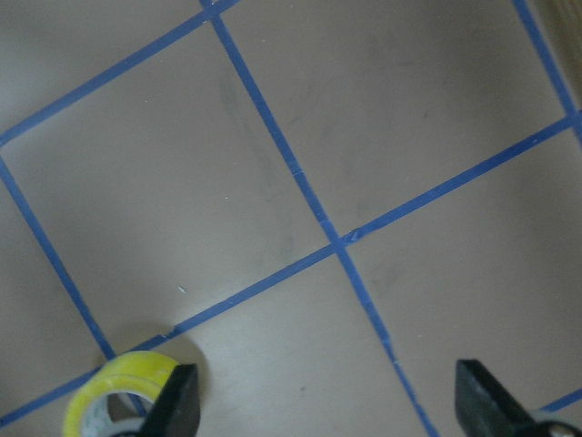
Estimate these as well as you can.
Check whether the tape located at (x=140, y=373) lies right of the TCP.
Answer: nope
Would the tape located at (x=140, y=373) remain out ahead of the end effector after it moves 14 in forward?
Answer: nope
